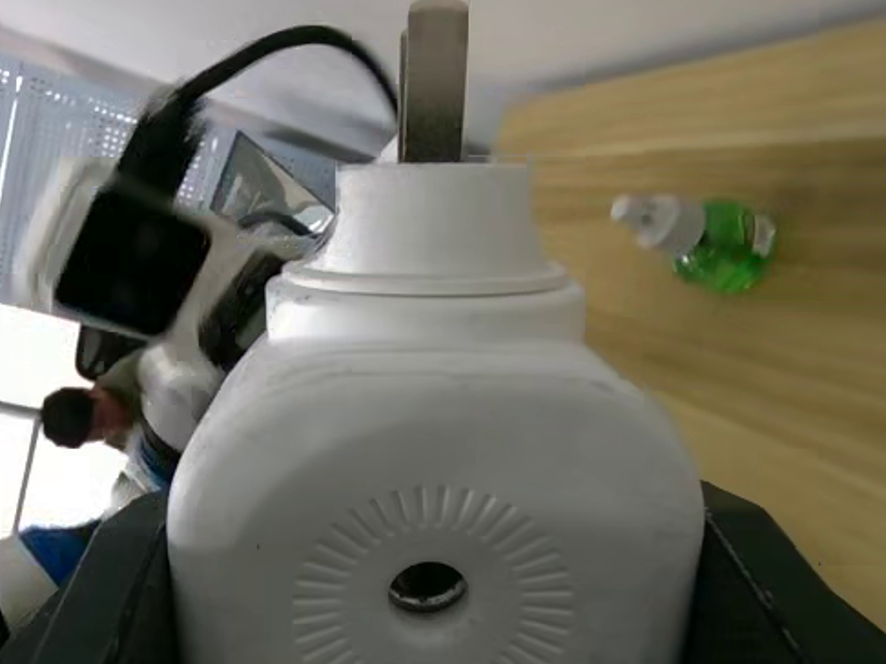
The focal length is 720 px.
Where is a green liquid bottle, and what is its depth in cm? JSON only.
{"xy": [719, 241], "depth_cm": 34.3}
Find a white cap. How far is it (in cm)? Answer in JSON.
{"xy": [666, 223], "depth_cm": 33.5}
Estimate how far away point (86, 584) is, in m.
0.069
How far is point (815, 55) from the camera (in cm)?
35.4
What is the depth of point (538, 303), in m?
0.072
